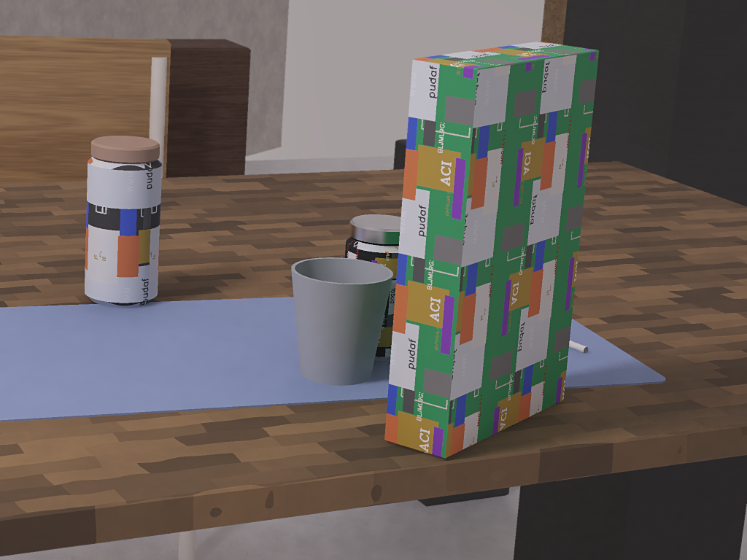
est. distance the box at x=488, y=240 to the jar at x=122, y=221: 0.4 meters
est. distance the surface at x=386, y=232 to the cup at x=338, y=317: 0.1 meters
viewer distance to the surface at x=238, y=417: 1.4 meters
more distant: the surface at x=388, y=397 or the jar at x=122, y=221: the jar at x=122, y=221
